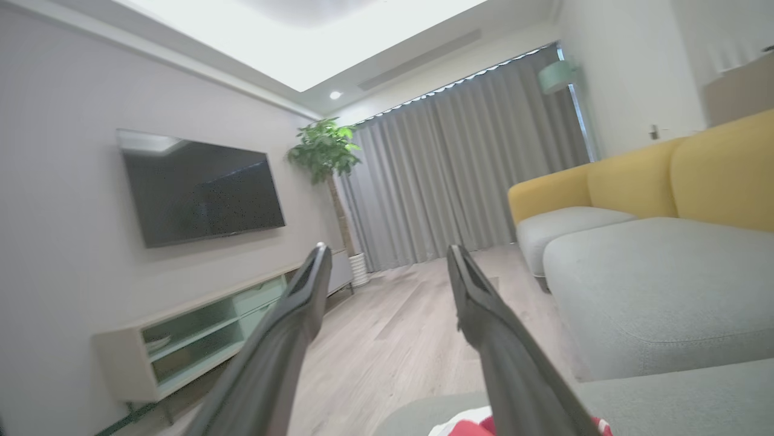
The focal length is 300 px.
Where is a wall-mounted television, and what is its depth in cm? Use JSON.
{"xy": [199, 184], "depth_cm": 207.1}
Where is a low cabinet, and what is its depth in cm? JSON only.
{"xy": [199, 333], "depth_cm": 165.6}
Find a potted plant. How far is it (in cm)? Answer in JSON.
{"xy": [323, 148], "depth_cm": 318.2}
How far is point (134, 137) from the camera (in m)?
1.749
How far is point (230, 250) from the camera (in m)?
2.285
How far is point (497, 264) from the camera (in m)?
2.671
